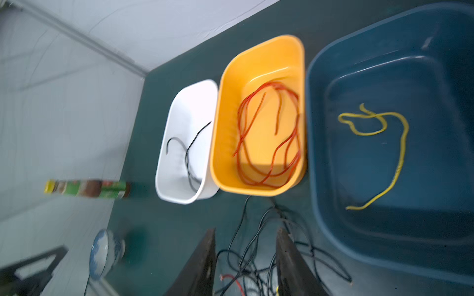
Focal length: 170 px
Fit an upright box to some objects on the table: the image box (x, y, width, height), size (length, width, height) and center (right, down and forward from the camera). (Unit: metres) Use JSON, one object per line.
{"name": "yellow plastic bin", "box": [210, 35, 97, 161], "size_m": [0.246, 0.168, 0.065], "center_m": [0.044, -0.050, 0.298]}

